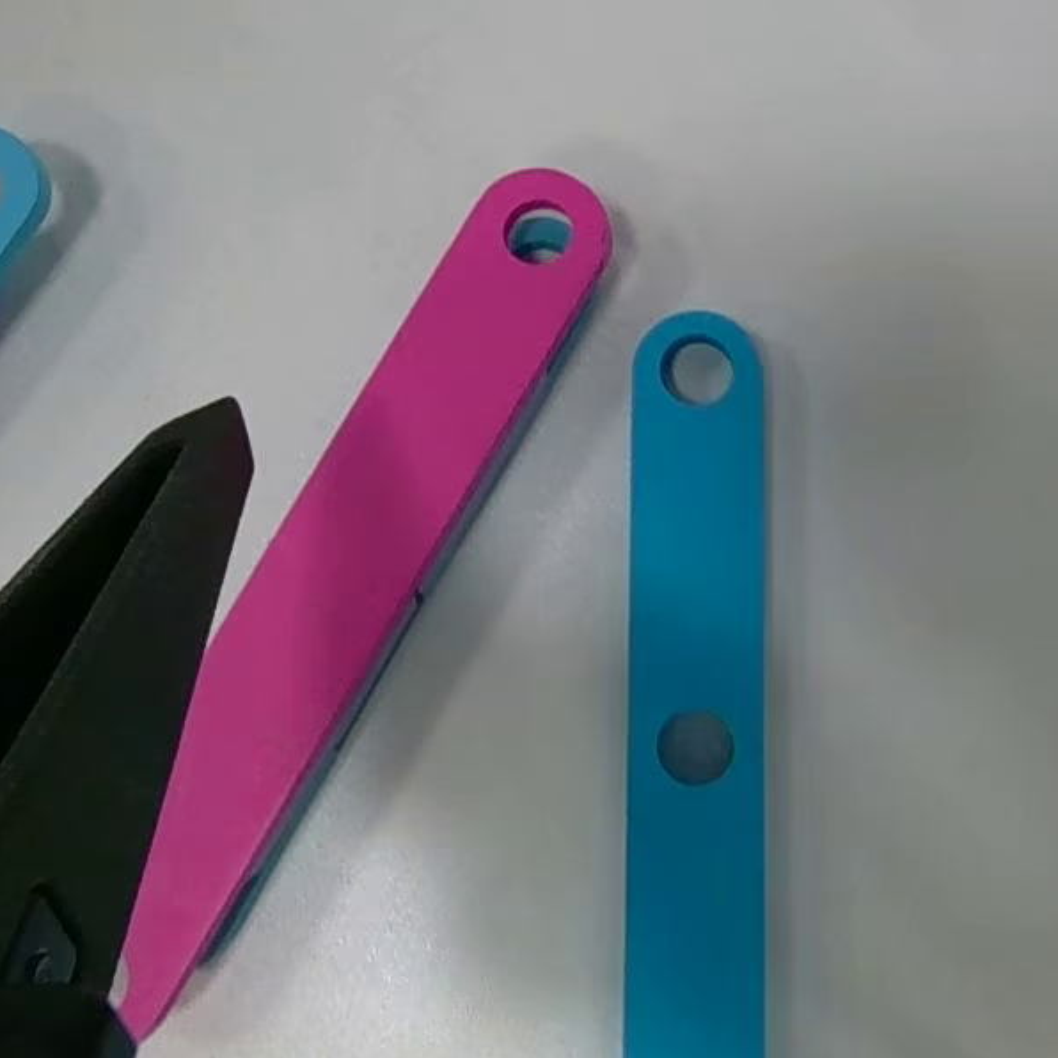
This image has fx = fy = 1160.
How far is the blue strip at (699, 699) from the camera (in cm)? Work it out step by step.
Real size ≈ 1.8 cm
Opposite edges: (627, 699), (765, 699)
Apparent size = 765 − 627 = 138 px
Depth = focal length × real size / apparent size = 1160 × 1.8 / 138 = 15.1 cm
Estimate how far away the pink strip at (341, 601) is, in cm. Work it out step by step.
Real size ≈ 2.1 cm
Opposite edges: (263, 555), (400, 637)
Apparent size = √((400 − 263)² + (637 − 555)²) = 160 px
Depth = focal length × real size / apparent size = 1160 × 2.1 / 160 = 15.2 cm
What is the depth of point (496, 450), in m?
0.157
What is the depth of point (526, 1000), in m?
0.153
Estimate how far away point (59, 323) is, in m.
0.175
